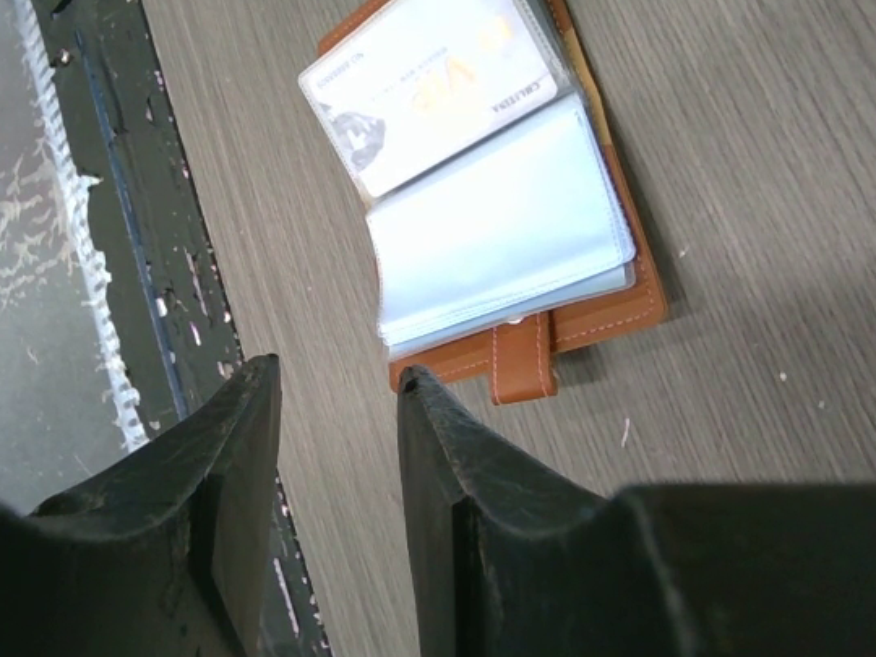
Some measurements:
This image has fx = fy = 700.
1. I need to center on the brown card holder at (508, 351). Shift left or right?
The brown card holder at (508, 351)? right.
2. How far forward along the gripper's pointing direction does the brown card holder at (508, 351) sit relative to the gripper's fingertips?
Close to 0.051 m.
